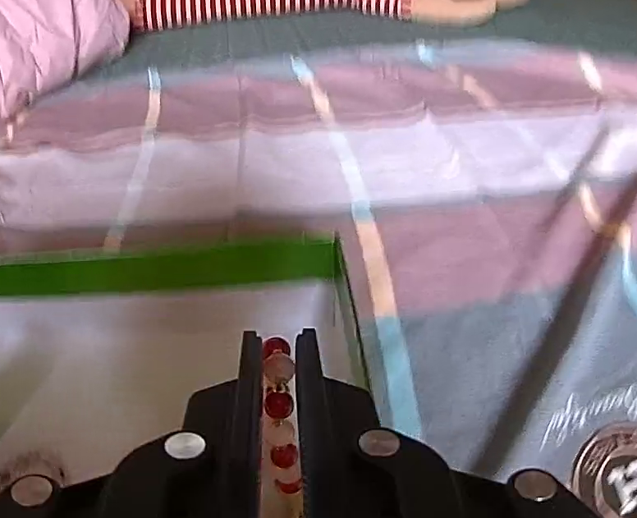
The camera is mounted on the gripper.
[INFO] true distance the point at (604, 340) to the point at (492, 34): 66.4 cm
[INFO] camera range to the point at (492, 34): 78.2 cm
[INFO] the point at (20, 493)–the point at (249, 477) distance: 3.7 cm
[INFO] which farther the point at (592, 310) vs the point at (249, 477): the point at (592, 310)
